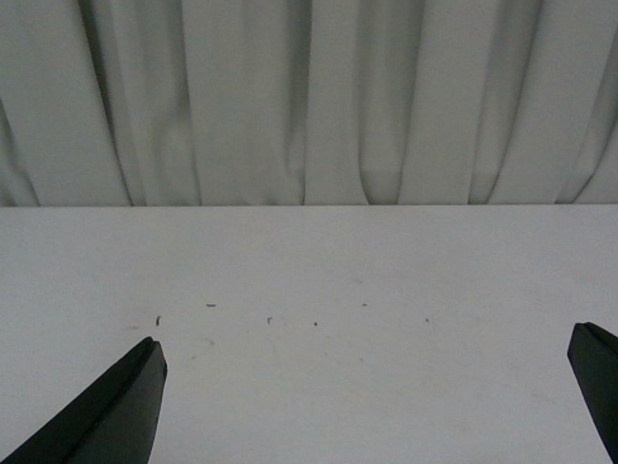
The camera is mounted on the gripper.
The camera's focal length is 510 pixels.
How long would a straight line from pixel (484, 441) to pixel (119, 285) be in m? approximately 0.389 metres
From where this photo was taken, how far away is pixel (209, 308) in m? approximately 0.509 metres
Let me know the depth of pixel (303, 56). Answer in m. approximately 0.557 metres
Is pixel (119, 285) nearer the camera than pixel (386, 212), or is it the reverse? pixel (119, 285)
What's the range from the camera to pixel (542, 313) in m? approximately 0.504 metres
